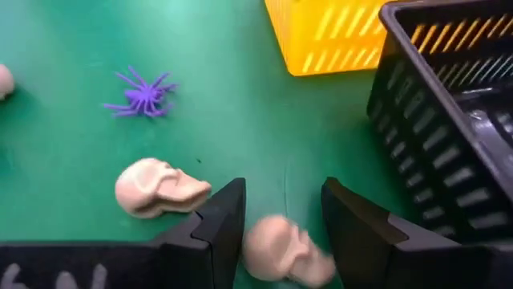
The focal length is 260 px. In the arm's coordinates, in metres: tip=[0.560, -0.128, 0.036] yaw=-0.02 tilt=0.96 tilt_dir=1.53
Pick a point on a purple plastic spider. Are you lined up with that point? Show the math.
Purple plastic spider: at (143, 95)
Going straight down, the gripper lands at: (282, 196)
Gap right in the image: about -0.069 m
Gap up in the image: about 0.047 m
Image right, in the arm's axes = (cos(yaw), sin(yaw)) = (cos(-0.02), sin(-0.02)) = (1.000, -0.020)
Image up, in the arm's axes = (-sin(yaw), cos(yaw)) = (0.020, 1.000)
Move = gap right * image right + gap up * image up = -0.069 * (1.000, -0.020) + 0.047 * (0.020, 1.000) = (-0.068, 0.048) m
New position = tip + move = (0.560, -0.128) + (-0.068, 0.048) = (0.492, -0.080) m
Distance to move = sqrt((-0.068)^2 + 0.048^2) = 0.083 m
Lined up (within 0.02 m)? 0.083 >= 0.02, so no
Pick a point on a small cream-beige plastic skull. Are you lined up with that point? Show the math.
Small cream-beige plastic skull: at (280, 246)
Going straight down, the gripper lands at: (282, 196)
Gap right in the image: about -0.004 m
Gap up in the image: about -0.023 m
Image right, in the arm's axes = (cos(yaw), sin(yaw)) = (cos(-0.02), sin(-0.02)) = (1.000, -0.020)
Image up, in the arm's axes = (-sin(yaw), cos(yaw)) = (0.020, 1.000)
Move = gap right * image right + gap up * image up = -0.004 * (1.000, -0.020) + (-0.023) * (0.020, 1.000) = (-0.004, -0.023) m
New position = tip + move = (0.560, -0.128) + (-0.004, -0.023) = (0.556, -0.151) m
Distance to move = sqrt((-0.004)^2 + (-0.023)^2) = 0.023 m
Lined up (within 0.02 m)? 0.023 >= 0.02, so no
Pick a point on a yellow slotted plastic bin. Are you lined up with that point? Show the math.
Yellow slotted plastic bin: at (337, 36)
Going straight down, the gripper lands at: (282, 196)
Gap right in the image: about 0.026 m
Gap up in the image: about 0.071 m
Image right, in the arm's axes = (cos(yaw), sin(yaw)) = (cos(-0.02), sin(-0.02)) = (1.000, -0.020)
Image up, in the arm's axes = (-sin(yaw), cos(yaw)) = (0.020, 1.000)
Move = gap right * image right + gap up * image up = 0.026 * (1.000, -0.020) + 0.071 * (0.020, 1.000) = (0.027, 0.070) m
New position = tip + move = (0.560, -0.128) + (0.027, 0.070) = (0.587, -0.058) m
Distance to move = sqrt(0.027^2 + 0.070^2) = 0.075 m
Lined up (within 0.02 m)? 0.075 >= 0.02, so no
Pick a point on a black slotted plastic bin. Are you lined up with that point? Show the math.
Black slotted plastic bin: at (449, 104)
Going straight down, the gripper lands at: (282, 196)
Gap right in the image: about 0.046 m
Gap up in the image: about 0.010 m
Image right, in the arm's axes = (cos(yaw), sin(yaw)) = (cos(-0.02), sin(-0.02)) = (1.000, -0.020)
Image up, in the arm's axes = (-sin(yaw), cos(yaw)) = (0.020, 1.000)
Move = gap right * image right + gap up * image up = 0.046 * (1.000, -0.020) + 0.010 * (0.020, 1.000) = (0.046, 0.009) m
New position = tip + move = (0.560, -0.128) + (0.046, 0.009) = (0.606, -0.119) m
Distance to move = sqrt(0.046^2 + 0.009^2) = 0.047 m
Lined up (within 0.02 m)? 0.047 >= 0.02, so no
